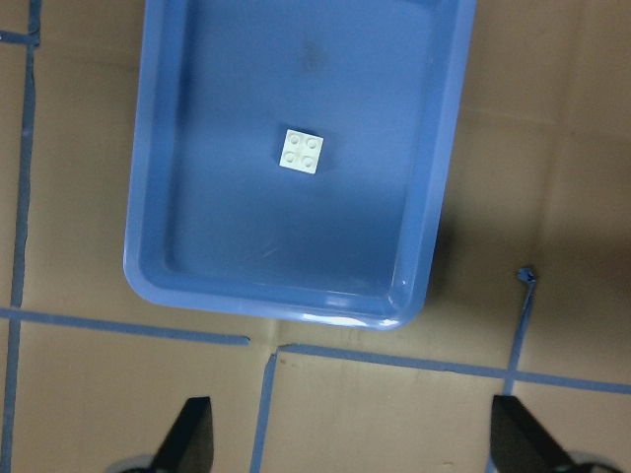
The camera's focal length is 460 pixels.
**Question:** Where along the depth axis is the surface at (385, 355), counting from the camera? Answer in a sentence.
**Answer:** From where the picture was taken, the surface at (385, 355) is about 17.8 in away.

**Question:** The surface at (61, 126) — depth? Answer in a sentence.
**Answer:** The surface at (61, 126) appears at a camera distance of 16.1 in.

**Question:** In the actual world, the surface at (26, 396) is how far from the surface at (385, 355)? Answer in a sentence.
**Answer:** The estimated distance from the surface at (385, 355) to the surface at (26, 396) is 13.8 in.

